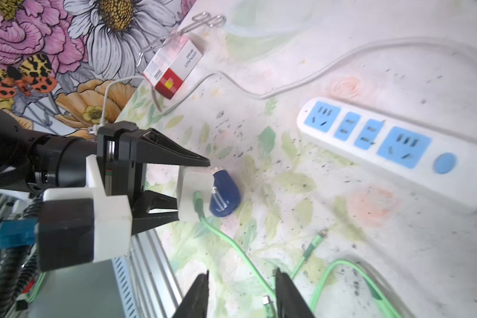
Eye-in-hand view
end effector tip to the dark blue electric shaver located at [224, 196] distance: 20 cm
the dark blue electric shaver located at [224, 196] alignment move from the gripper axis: left: 3 cm, down: 7 cm
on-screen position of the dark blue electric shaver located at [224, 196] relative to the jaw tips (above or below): above
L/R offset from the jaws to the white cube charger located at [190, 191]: left: 6 cm
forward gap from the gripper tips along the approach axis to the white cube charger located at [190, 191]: 11 cm
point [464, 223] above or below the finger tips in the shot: above
